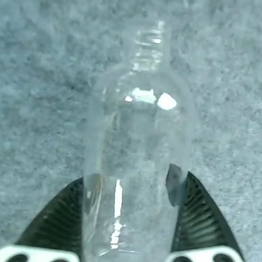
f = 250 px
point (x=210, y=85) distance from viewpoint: 12.4 cm
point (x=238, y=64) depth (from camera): 12.5 cm
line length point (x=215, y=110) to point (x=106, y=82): 5.9 cm
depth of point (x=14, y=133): 11.2 cm
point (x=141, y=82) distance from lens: 10.9 cm
